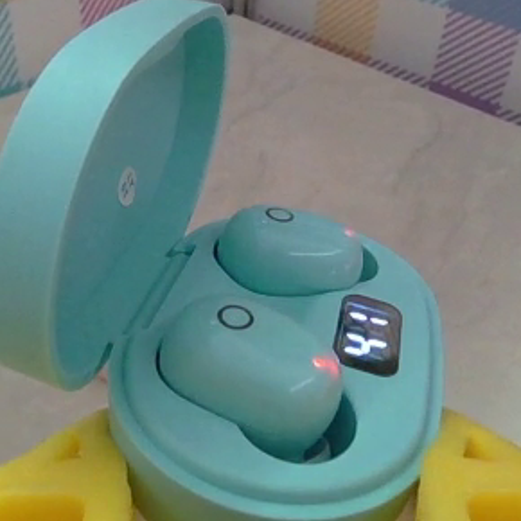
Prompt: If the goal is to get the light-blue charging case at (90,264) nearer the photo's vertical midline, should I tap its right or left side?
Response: Left

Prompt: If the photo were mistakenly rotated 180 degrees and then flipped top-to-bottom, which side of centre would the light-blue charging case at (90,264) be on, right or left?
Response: Right

